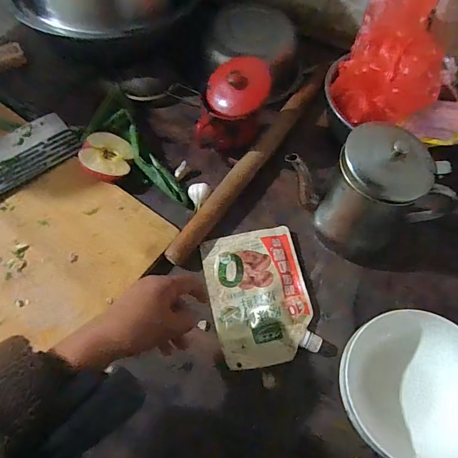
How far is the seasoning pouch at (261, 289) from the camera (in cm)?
47.7
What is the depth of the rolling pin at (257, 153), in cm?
55.0
